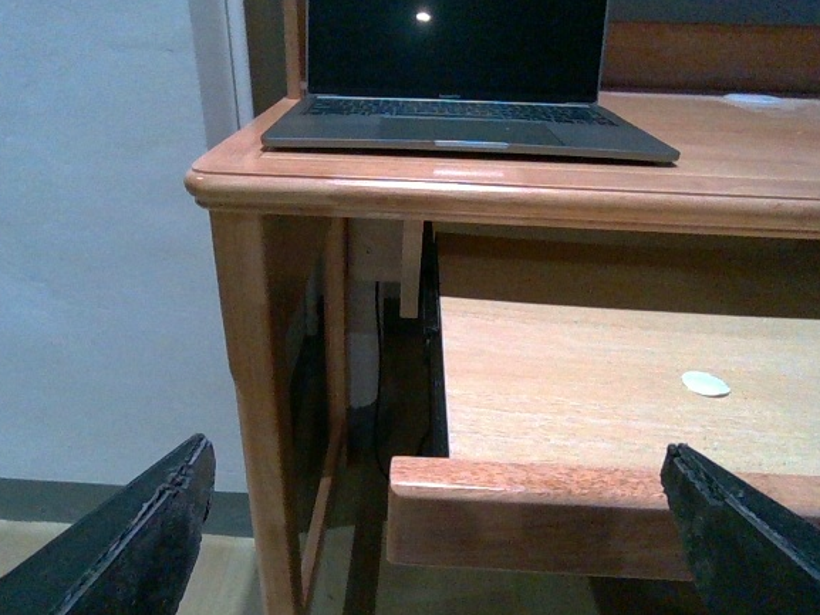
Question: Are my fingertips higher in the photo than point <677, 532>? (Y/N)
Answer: Y.

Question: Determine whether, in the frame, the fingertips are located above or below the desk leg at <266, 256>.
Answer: In the frame, the fingertips are below the desk leg at <266, 256>.

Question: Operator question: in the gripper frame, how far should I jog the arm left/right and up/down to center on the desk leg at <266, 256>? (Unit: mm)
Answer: The alignment correction needed for the desk leg at <266, 256> in the tool frame is 89 mm left and 72 mm down.

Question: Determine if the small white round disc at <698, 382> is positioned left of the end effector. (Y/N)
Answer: N

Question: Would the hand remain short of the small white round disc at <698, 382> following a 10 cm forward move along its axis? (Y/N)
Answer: Y

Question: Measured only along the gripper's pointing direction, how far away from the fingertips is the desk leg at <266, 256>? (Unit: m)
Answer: Moving straight along its axis, the tool tip reaches the level of the desk leg at <266, 256> after 0.283 m.

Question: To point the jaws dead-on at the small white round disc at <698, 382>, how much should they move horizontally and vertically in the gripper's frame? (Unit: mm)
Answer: The sideways and vertical offset from the gripper's axis to the small white round disc at <698, 382> is 164 mm right and 106 mm down.

